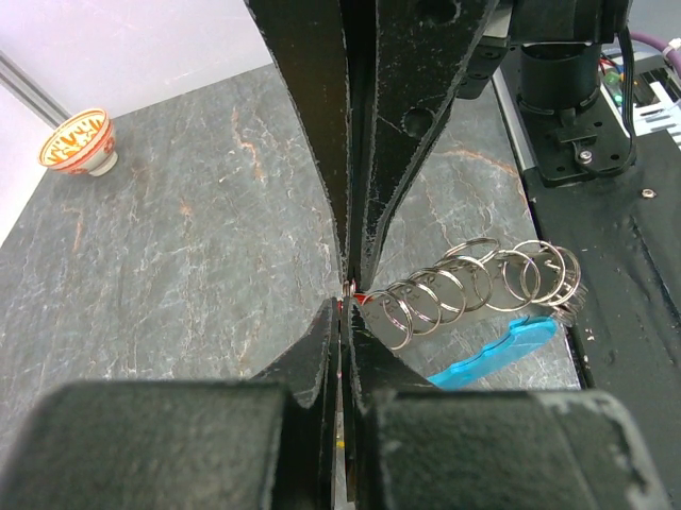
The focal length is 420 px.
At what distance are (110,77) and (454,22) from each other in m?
0.789

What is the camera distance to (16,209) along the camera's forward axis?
65.3 centimetres

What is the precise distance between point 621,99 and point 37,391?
0.624m

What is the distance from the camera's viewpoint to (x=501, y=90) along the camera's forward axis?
0.420m

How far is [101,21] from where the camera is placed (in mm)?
621

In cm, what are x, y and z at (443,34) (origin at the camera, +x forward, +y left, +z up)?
(8.1, -1.9, 4.4)

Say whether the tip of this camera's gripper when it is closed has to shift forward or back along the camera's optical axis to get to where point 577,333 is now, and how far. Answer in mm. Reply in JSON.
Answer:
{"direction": "forward", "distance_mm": 129}

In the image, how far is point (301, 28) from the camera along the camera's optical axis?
0.289 ft

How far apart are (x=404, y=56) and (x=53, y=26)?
2.536ft

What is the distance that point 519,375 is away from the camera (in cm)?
27.6

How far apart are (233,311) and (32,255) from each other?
0.369 meters

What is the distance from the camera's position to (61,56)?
66.8cm

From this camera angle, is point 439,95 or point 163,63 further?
point 163,63

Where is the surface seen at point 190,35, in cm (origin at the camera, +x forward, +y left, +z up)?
(63.6, 24.0, 34.0)

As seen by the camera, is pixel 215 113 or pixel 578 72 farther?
pixel 215 113

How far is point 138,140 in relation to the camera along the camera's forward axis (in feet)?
2.077

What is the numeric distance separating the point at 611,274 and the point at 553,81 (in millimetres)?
165

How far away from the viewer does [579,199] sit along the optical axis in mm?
328

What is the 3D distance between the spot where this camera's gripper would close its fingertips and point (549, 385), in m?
0.188

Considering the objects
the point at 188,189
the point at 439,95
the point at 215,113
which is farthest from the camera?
the point at 215,113

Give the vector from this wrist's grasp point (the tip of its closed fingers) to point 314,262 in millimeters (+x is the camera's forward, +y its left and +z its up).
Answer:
(237, 28, 13)

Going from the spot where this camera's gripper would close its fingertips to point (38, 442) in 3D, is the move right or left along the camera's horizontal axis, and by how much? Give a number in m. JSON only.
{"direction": "left", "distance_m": 0.021}

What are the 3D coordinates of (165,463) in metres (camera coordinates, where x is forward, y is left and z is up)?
(0.030, 0.013, -0.015)

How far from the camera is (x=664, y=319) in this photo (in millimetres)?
263

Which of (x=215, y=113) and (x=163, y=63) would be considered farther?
(x=163, y=63)

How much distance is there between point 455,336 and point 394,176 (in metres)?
0.212

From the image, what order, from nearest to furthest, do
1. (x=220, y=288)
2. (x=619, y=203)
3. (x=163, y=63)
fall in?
(x=619, y=203)
(x=220, y=288)
(x=163, y=63)
